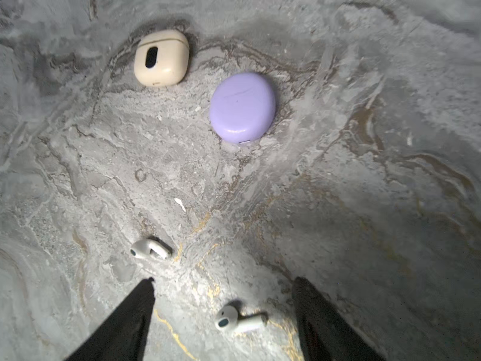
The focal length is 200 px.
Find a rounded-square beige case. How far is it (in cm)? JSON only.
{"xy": [162, 54], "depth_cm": 17.2}
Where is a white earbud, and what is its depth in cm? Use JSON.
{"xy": [226, 322], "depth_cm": 12.5}
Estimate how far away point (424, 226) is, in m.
0.111
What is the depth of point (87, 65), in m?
0.246
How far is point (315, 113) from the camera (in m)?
0.142
